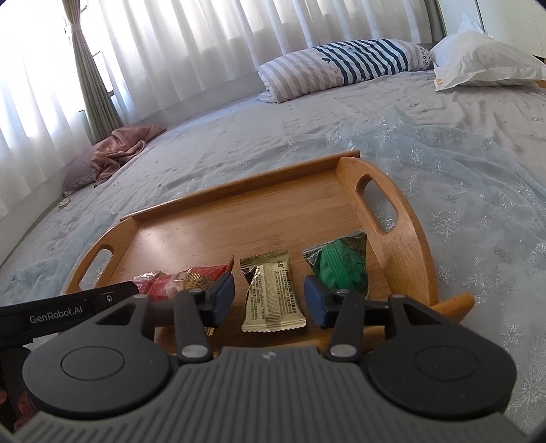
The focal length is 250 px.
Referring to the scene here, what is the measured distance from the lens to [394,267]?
0.160m

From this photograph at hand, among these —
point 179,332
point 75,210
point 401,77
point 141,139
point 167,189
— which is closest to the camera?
point 179,332

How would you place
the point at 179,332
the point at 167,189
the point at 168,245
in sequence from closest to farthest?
1. the point at 179,332
2. the point at 168,245
3. the point at 167,189

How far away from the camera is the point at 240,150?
1.726ft

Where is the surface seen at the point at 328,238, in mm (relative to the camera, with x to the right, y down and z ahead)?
(51, 18, 220)

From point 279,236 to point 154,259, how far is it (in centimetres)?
15.0

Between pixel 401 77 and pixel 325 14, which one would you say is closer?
pixel 401 77

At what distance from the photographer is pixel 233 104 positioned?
52.19 inches

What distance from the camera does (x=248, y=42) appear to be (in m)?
1.234

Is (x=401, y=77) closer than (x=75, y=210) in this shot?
No

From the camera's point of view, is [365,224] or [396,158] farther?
[396,158]

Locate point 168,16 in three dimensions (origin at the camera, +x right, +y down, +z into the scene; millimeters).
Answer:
(-627, -1227, 1102)

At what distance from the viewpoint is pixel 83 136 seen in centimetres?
115.2

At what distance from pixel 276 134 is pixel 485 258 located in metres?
0.502

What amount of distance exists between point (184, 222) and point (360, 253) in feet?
0.769

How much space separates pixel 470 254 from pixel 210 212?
289 mm

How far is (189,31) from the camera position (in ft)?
3.864

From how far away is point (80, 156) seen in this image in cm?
102.1

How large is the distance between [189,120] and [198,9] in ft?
2.404

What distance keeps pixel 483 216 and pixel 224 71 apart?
153.3 centimetres

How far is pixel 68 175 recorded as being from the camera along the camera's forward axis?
101.5 cm

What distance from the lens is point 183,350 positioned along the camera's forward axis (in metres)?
0.056

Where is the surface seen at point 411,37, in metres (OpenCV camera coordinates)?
(0.912, -1.160, 1.147)
